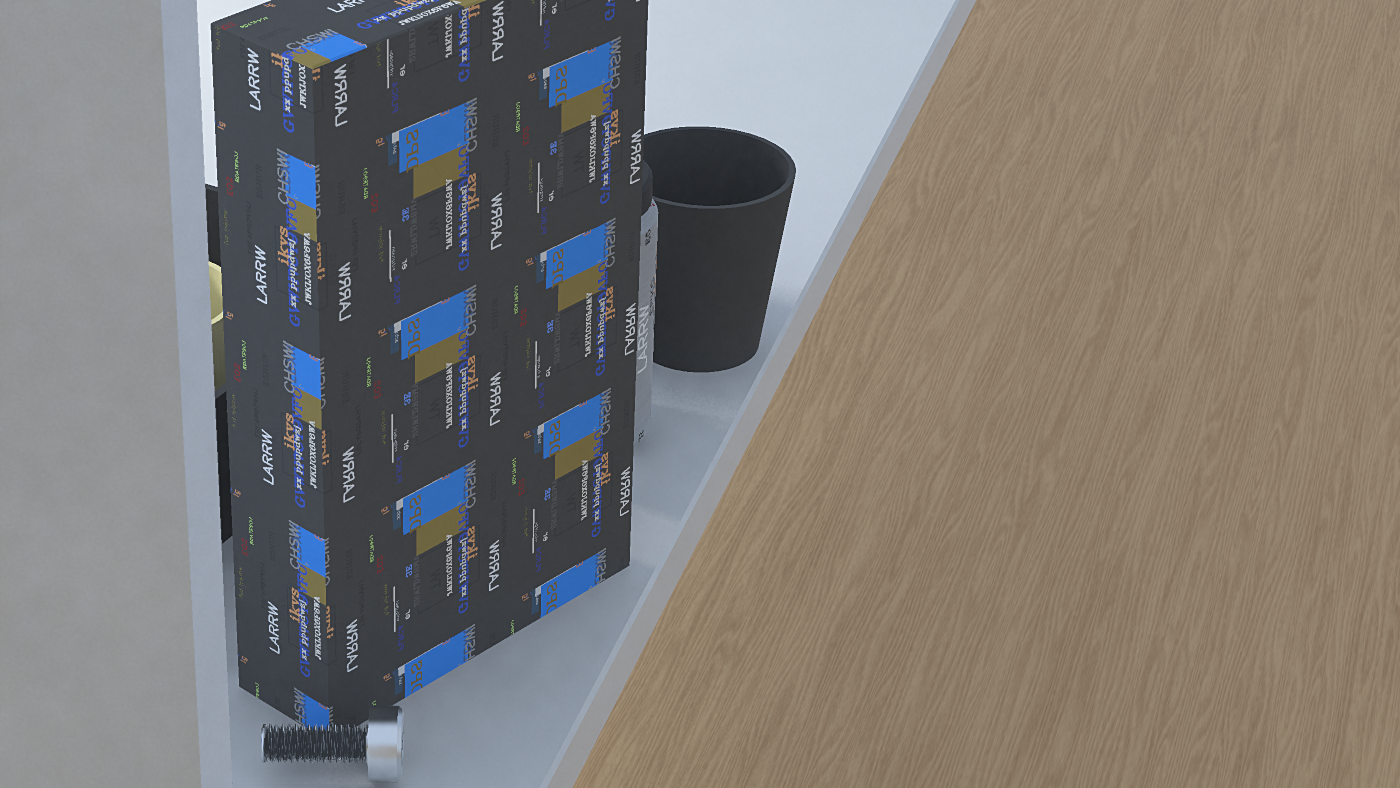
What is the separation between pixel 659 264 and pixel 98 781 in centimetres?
69.7

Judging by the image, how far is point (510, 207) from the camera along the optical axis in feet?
4.10

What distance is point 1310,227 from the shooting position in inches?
119.36

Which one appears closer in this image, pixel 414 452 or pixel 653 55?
pixel 414 452

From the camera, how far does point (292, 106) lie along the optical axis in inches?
45.25

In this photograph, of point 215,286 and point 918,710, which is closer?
point 215,286

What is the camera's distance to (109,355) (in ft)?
2.59

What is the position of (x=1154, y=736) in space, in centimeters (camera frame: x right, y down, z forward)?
(33.3, 25.1, 232.2)

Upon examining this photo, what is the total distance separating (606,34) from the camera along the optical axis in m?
1.25

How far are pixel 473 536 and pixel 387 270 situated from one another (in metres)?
0.15

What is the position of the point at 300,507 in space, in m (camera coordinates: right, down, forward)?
(-0.156, 0.044, 1.239)

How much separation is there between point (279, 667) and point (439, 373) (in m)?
0.14

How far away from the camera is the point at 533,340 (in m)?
1.29

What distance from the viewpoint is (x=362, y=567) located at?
126.1 cm

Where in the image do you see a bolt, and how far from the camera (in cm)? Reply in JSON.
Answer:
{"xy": [342, 744], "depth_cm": 125.6}

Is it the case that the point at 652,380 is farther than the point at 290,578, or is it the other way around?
the point at 652,380

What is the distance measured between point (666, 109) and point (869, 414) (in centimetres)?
92.3

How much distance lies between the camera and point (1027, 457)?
2.65 m
